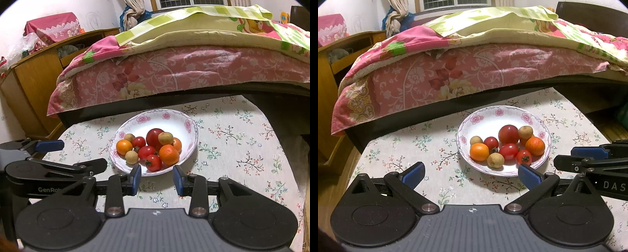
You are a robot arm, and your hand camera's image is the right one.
Looking through the camera, pixel (x=442, y=158) is about 11.1 inches away.
The camera is separated from the bed near (x=473, y=68) by 12.6 inches.
The camera depth at the floral tablecloth near (x=395, y=147) is 12.1 inches.
The estimated distance from the bed near (x=473, y=68) to the floral tablecloth near (x=395, y=147) is 10.3 inches.
The camera depth at the flowered plate near (x=504, y=114) is 13.2 inches.
In camera coordinates, pixel (x=400, y=176) has a depth of 3.8 inches.
Out of pixel (x=373, y=140) and pixel (x=591, y=85), closest to the camera is pixel (x=373, y=140).
